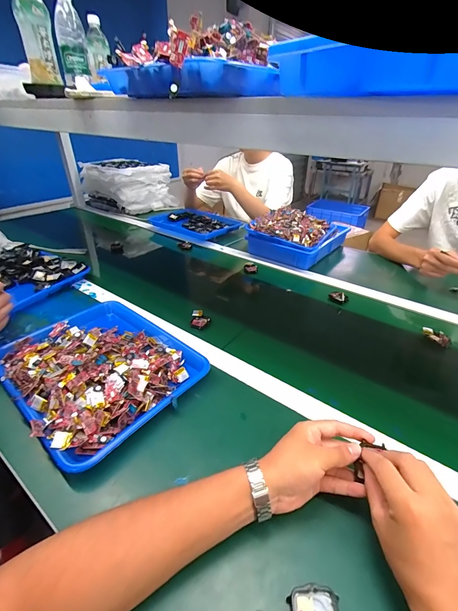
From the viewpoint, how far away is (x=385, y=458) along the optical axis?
0.297m

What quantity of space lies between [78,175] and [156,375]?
1.189 meters

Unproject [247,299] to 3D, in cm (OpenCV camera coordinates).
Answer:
(10.1, -3.5, 151.2)

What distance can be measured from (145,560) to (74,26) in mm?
1004

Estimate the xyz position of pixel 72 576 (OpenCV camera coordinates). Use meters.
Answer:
(-0.128, 0.224, 0.259)

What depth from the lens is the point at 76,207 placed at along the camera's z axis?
1.387 metres

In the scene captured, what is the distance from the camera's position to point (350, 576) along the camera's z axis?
30.4cm

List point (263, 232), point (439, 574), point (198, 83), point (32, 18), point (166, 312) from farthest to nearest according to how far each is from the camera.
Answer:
1. point (166, 312)
2. point (263, 232)
3. point (32, 18)
4. point (198, 83)
5. point (439, 574)

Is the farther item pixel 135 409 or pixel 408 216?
pixel 408 216

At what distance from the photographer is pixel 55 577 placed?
0.851ft

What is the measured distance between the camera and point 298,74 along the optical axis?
0.919ft

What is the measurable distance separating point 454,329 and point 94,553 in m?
1.156

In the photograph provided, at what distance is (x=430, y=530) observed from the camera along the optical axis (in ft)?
0.801

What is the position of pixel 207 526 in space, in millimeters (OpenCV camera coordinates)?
(-20, 213, 296)

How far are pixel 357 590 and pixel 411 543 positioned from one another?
3.86 inches

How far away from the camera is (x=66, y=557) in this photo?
0.267 m

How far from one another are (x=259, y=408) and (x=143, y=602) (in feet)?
0.810

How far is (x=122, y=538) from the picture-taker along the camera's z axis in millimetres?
278

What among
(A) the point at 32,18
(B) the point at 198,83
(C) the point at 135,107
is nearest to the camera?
(B) the point at 198,83

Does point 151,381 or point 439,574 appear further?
point 151,381

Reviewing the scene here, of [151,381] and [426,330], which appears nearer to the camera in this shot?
[151,381]

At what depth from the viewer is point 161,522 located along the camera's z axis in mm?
289

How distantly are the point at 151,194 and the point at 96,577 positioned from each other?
1.251 meters
